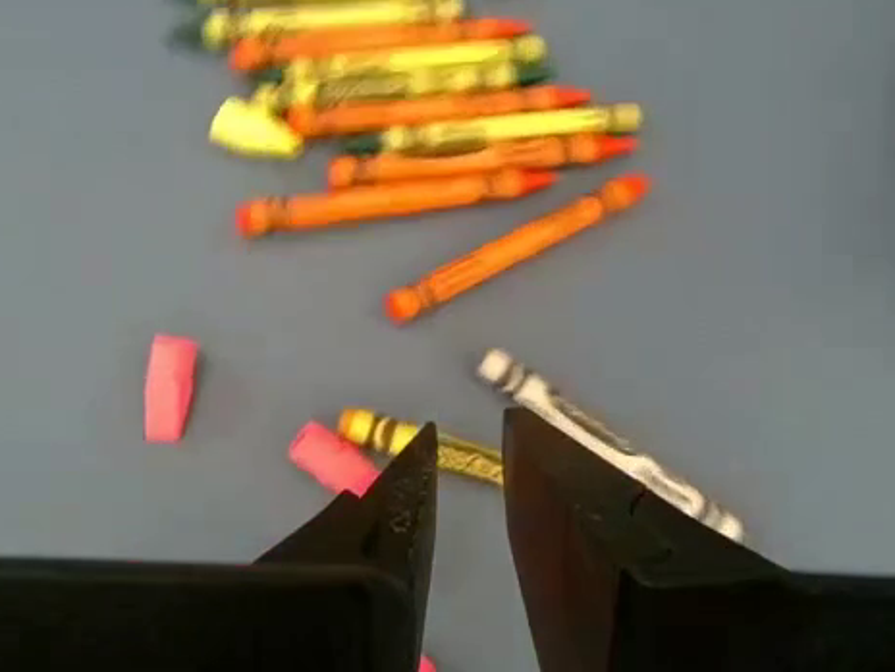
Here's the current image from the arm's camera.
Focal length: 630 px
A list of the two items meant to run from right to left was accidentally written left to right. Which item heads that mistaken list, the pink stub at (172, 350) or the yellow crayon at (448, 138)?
The pink stub.
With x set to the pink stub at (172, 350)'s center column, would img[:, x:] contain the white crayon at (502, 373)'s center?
Yes.
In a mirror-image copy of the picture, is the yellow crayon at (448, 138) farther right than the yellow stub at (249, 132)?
No.
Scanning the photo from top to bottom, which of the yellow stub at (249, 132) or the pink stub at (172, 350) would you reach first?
The yellow stub.
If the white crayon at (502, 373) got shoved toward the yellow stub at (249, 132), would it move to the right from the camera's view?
No.
